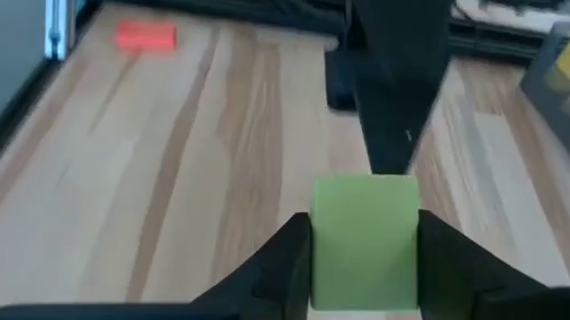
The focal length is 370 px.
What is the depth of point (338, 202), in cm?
9.8
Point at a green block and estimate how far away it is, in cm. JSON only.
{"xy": [365, 204], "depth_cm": 9.7}
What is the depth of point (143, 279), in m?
0.26
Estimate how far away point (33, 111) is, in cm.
32.9
